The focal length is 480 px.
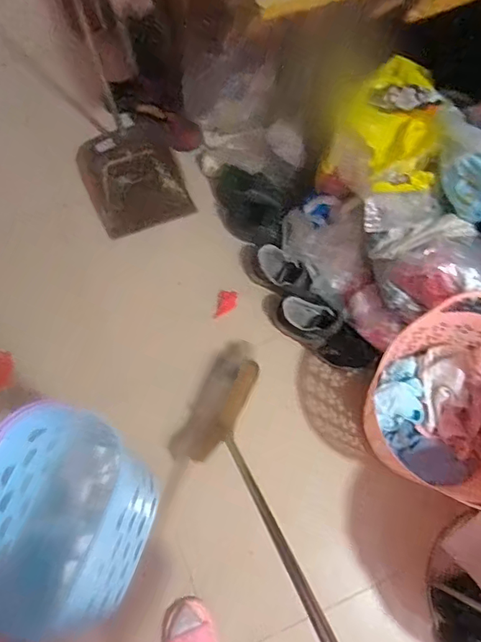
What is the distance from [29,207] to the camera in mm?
1649

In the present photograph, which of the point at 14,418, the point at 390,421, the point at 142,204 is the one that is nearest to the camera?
the point at 14,418

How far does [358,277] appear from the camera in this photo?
112.7cm

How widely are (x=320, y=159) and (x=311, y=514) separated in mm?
844

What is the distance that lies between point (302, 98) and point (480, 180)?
42.0cm

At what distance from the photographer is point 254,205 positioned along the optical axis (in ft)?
4.147

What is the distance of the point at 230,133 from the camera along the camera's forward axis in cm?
117.8

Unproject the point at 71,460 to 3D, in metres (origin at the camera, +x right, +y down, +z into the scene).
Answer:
(-0.220, 0.181, 0.623)

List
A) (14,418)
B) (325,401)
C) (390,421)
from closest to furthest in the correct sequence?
(14,418) < (390,421) < (325,401)

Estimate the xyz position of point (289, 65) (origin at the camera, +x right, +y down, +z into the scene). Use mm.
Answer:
(104, -539, 1007)

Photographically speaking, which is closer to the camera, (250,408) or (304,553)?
(304,553)

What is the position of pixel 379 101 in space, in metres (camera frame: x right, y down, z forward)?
(0.284, -0.447, 0.975)

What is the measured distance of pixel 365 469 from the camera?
44.94 inches

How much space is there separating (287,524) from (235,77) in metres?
1.053

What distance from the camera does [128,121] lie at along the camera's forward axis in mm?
1360

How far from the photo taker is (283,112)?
1099 mm

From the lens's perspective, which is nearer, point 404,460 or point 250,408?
point 404,460

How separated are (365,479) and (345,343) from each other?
0.328 m

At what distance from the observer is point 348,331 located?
1158mm

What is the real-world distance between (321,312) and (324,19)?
62.4 centimetres

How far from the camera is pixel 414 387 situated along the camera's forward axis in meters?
1.041

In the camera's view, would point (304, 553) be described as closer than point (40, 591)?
No

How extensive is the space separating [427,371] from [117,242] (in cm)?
94.3
